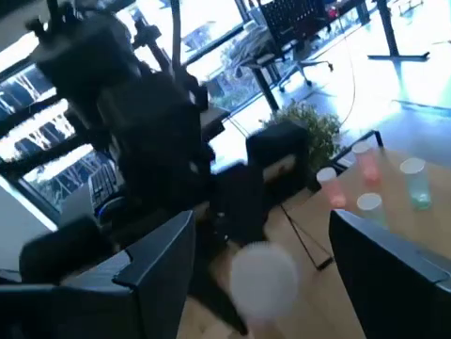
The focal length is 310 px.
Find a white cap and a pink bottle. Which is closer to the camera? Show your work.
White cap: pixel (368, 201), depth ≈ 34.6 cm
Pink bottle: pixel (362, 151), depth ≈ 42.4 cm
Depths: 34.6 < 42.4
Closer: white cap
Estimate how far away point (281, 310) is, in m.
0.163
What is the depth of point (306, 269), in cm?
56.7
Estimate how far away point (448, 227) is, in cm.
34.0
